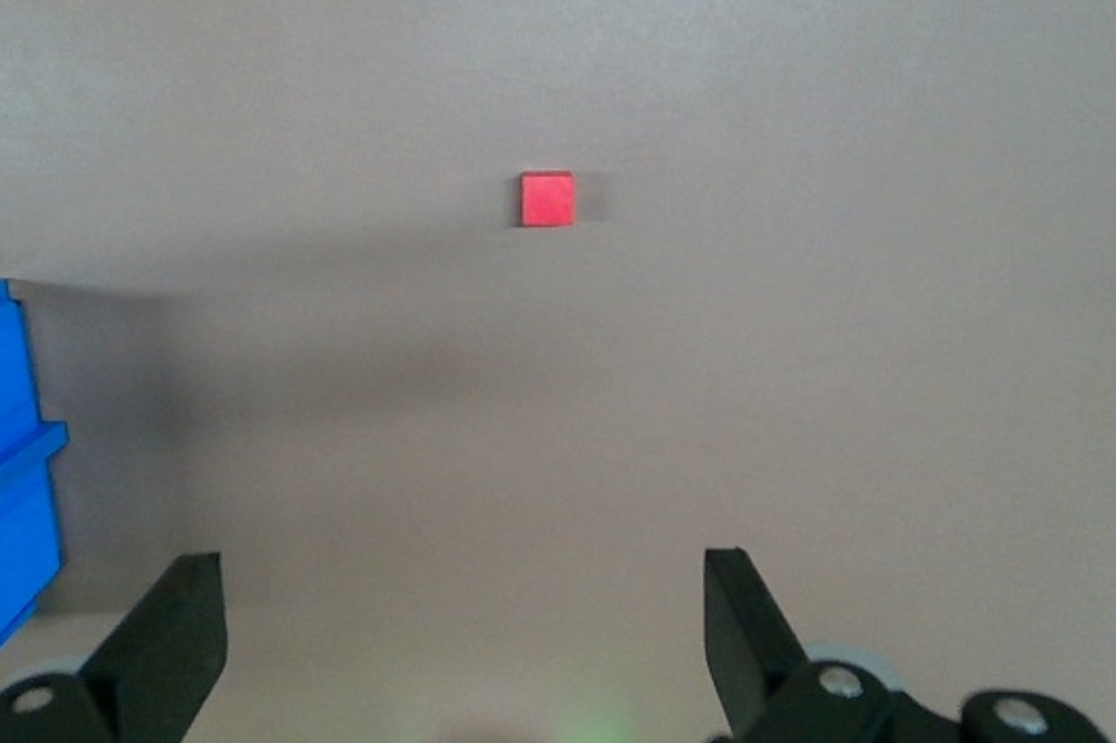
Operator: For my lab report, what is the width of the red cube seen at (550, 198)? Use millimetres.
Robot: ~36 millimetres.
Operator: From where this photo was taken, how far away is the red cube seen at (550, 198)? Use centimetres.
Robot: ~56.6 centimetres.
